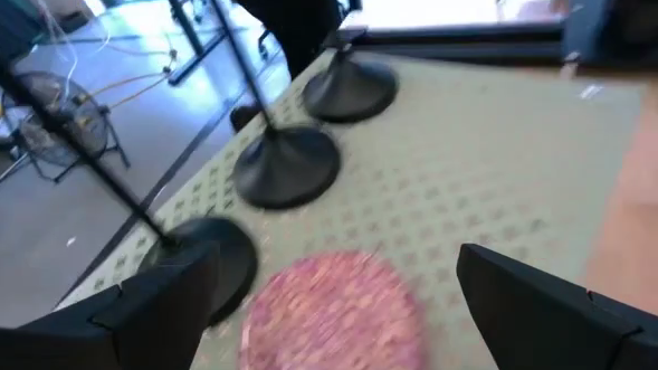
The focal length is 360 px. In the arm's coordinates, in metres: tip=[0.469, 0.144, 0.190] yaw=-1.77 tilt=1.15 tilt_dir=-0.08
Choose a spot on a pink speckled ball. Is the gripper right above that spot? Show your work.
Pink speckled ball: at (333, 314)
Going straight down, the gripper lands at: (346, 286)
Gap right in the image ≈ -0.005 m
Gap up in the image ≈ -0.009 m
Image right, in the arm's axes = (cos(yaw), sin(yaw)) = (cos(-1.77), sin(-1.77)) = (-0.198, -0.980)
Image up, in the arm's axes = (-sin(yaw), cos(yaw)) = (0.980, -0.198)
Move = gap right × image right + gap up × image up = -0.005 × (-0.198, -0.980) + (-0.009) × (0.980, -0.198) = (-0.008, 0.007) m
Target = tip + move = (0.469, 0.144) + (-0.008, 0.007) = (0.461, 0.151) m
Distance to move = √((-0.008)² + 0.007²) = 0.011 m
Lined up (within 0.02 m)? 0.011 < 0.02, so yes
